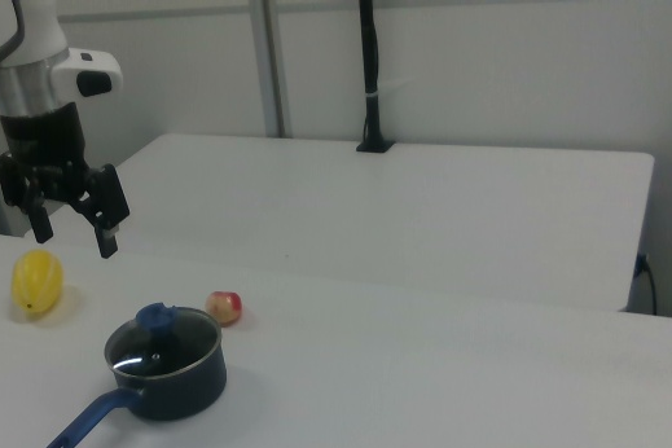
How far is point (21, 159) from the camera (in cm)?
77.7
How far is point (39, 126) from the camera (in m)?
0.752
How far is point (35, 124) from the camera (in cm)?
75.2
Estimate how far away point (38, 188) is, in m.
0.818
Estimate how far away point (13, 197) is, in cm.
85.9
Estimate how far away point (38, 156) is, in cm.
76.9
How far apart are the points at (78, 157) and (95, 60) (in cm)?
9.6
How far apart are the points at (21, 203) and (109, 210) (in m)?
0.132
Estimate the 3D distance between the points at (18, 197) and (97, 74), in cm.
19.3
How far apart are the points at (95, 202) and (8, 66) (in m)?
0.162
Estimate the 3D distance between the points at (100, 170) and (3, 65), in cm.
13.1
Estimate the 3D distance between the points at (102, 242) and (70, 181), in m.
0.073
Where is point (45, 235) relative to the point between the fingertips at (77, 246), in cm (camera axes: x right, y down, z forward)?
-3.9, -1.4, 1.5
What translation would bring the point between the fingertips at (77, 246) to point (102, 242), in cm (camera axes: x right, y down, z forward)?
3.7, -0.1, -4.0
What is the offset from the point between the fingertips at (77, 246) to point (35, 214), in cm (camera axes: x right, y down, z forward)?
-4.5, -3.5, -0.5
